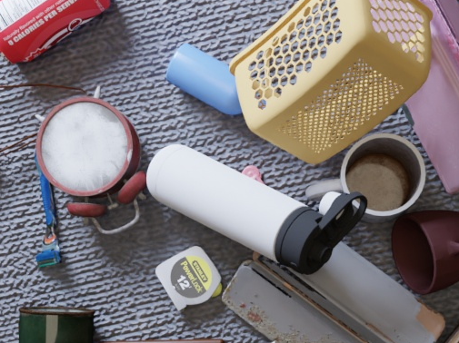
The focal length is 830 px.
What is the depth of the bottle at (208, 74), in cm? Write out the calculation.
Edge pixels: (167, 68), (241, 109)
True size across the view ≈ 9.4 cm
Size in pixels = sqrt((241 - 167)^2 + (109 - 68)^2) = 85 px
Depth = focal length * true size / size in pixels = 830 * 9.4 / 85 = 91.8 cm
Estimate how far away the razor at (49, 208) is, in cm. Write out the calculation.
Edge pixels: (42, 170), (41, 267)
True size across the view ≈ 11.3 cm
Size in pixels = sqrt((42 - 41)^2 + (267 - 170)^2) = 97 px
Depth = focal length * true size / size in pixels = 830 * 11.3 / 97 = 96.7 cm
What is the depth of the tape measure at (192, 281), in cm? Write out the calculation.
Edge pixels: (166, 291), (215, 265)
True size across the view ≈ 6.3 cm
Size in pixels = sqrt((215 - 166)^2 + (291 - 265)^2) = 55 px
Depth = focal length * true size / size in pixels = 830 * 6.3 / 55 = 95.1 cm
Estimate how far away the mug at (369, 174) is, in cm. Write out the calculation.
Edge pixels: (306, 188), (423, 188)
True size across the view ≈ 12.4 cm
Size in pixels = 423 - 306 = 117 px
Depth = focal length * true size / size in pixels = 830 * 12.4 / 117 = 88.0 cm
